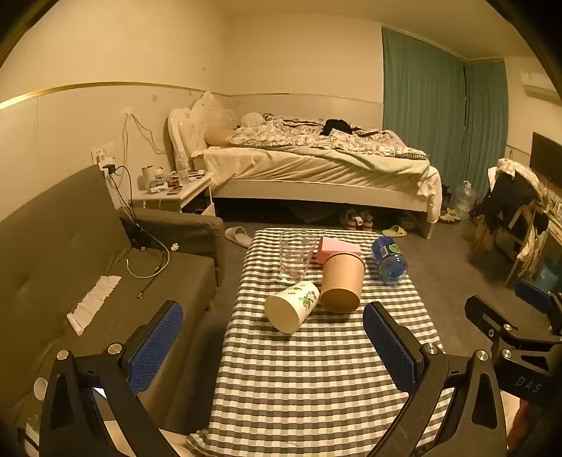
Operator: To stop the blue bottle at (391, 264) from being pushed sideways into the white paper cup at (289, 307), which side of the blue bottle at (391, 264) should a stopper go on, right or left, as the camera sees it?
Robot: Left.
Operator: If this photo were mirrored by mistake, on which side of the white paper cup at (289, 307) would the blue bottle at (391, 264) appear, left or right?
Robot: Left.
